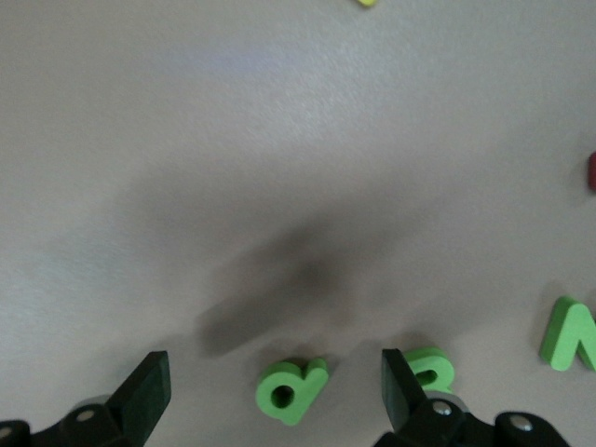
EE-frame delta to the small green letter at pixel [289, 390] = right: 6 mm, then down: 17 mm, then back: 0 mm
